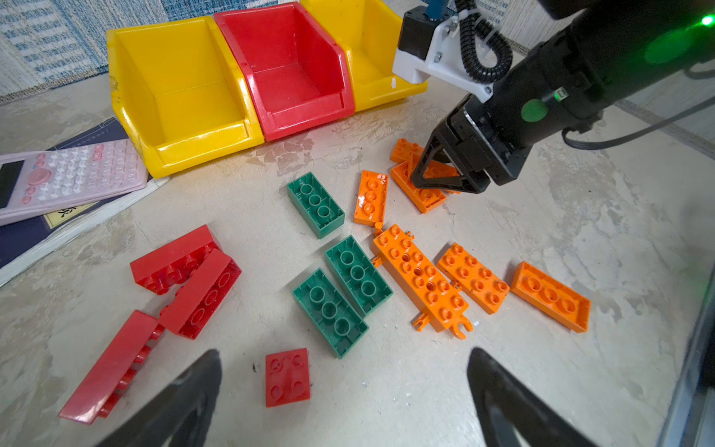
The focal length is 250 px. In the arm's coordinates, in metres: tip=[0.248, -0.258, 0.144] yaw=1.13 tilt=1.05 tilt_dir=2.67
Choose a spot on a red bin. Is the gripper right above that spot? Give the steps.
Red bin: at (289, 56)
Spot straight below the gripper: (332, 377)
Error right in the picture ~ -0.076 m
Error up in the picture ~ 0.416 m
Picture right, in the arm's axes = (cos(yaw), sin(yaw)) = (cos(1.13), sin(1.13)) = (0.427, 0.904)
Picture up, in the arm's axes = (-sin(yaw), cos(yaw)) = (-0.904, 0.427)
Move = error right * picture right + error up * picture up = -0.076 * (0.427, 0.904) + 0.416 * (-0.904, 0.427) = (-0.409, 0.109) m
New position = tip + move = (0.248, -0.258) + (-0.409, 0.109) = (-0.161, -0.149) m
Distance to move = sqrt((-0.409)**2 + 0.109**2) = 0.423 m
Lined up (within 0.02 m)? 0.423 >= 0.02, so no
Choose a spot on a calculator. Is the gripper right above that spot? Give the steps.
Calculator: at (48, 180)
Spot straight below the gripper: (332, 377)
Error right in the picture ~ -0.286 m
Error up in the picture ~ 0.158 m
Picture right, in the arm's axes = (cos(yaw), sin(yaw)) = (cos(1.13), sin(1.13)) = (0.427, 0.904)
Picture up, in the arm's axes = (-sin(yaw), cos(yaw)) = (-0.904, 0.427)
Move = error right * picture right + error up * picture up = -0.286 * (0.427, 0.904) + 0.158 * (-0.904, 0.427) = (-0.265, -0.191) m
New position = tip + move = (0.248, -0.258) + (-0.265, -0.191) = (-0.017, -0.449) m
Distance to move = sqrt((-0.265)**2 + (-0.191)**2) = 0.327 m
Lined up (within 0.02 m)? 0.327 >= 0.02, so no
